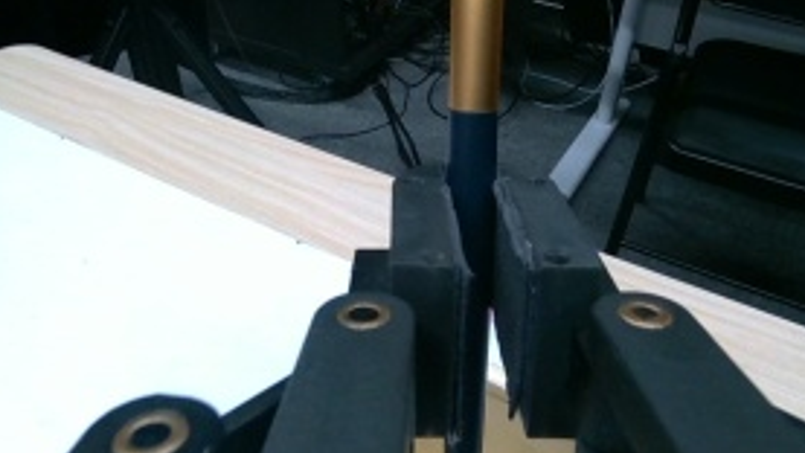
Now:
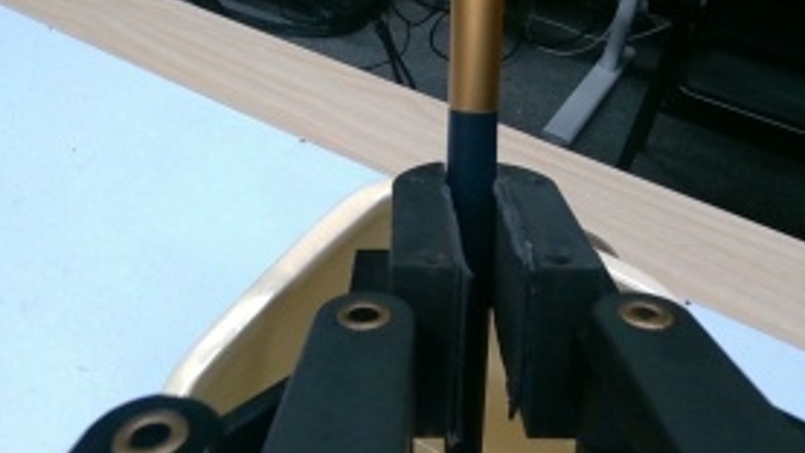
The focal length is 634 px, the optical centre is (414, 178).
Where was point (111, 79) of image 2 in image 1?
[120, 188]
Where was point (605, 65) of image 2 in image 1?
[601, 118]
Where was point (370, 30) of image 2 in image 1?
[369, 93]
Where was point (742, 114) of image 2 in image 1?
[733, 170]
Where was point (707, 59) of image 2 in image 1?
[695, 117]
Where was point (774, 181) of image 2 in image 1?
[775, 226]
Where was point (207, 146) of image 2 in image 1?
[210, 252]
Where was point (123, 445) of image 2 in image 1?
on the gripper
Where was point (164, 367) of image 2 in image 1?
out of view
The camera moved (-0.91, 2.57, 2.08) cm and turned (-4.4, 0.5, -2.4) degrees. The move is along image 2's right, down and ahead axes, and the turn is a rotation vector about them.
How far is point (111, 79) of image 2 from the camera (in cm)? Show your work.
In image 1: (120, 188)
Lens distortion: small
Without the rotation = (120, 188) rotated by (4.4, -0.5, 2.4) degrees = (113, 127)
Parallax in y = 127 - 79 = 48 px
Pixels from centre = 127 - 178 = -51 px
Depth = (focal length * move down - pixels from centre * move ahead) / parallax = (634 * 2.57 - (-51) * 2.08) / 48 = (1629.38 - (-106.08)) / 48 = 1735.46 / 48 = 36.2 cm
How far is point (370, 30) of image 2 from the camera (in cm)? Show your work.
In image 1: (369, 93)
Lens distortion: small
Without the rotation = (369, 93) rotated by (4.4, -0.5, 2.4) degrees = (367, 41)
Parallax in y = 41 - 30 = 11 px
Pixels from centre = 41 - 178 = -137 px
Depth = (focal length * move down - pixels from centre * move ahead) / parallax = (634 * 2.57 - (-137) * 2.08) / 11 = (1629.38 - (-284.96)) / 11 = 1914.34 / 11 = 174.0 cm
